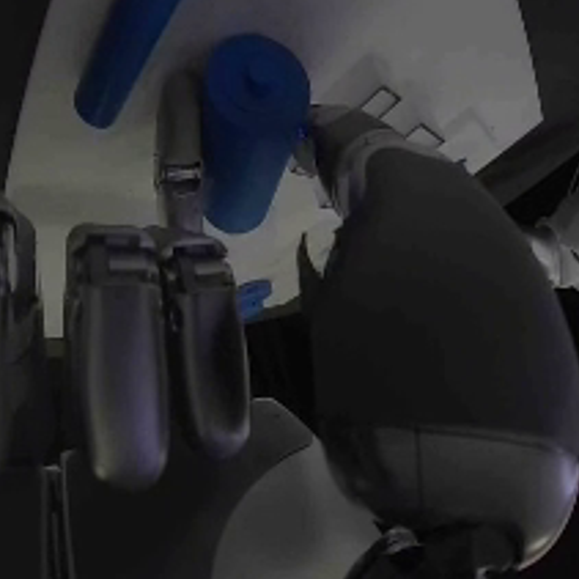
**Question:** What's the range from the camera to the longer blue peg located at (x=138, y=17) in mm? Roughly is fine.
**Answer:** about 66 millimeters

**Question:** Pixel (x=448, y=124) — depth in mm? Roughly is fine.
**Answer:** about 218 millimeters

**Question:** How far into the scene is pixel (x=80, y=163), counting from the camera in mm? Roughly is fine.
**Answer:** about 124 millimeters

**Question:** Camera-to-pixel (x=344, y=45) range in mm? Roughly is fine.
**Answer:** about 125 millimeters

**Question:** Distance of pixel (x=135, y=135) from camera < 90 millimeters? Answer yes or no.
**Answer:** no

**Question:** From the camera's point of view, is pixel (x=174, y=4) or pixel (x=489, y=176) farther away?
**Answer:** pixel (x=489, y=176)

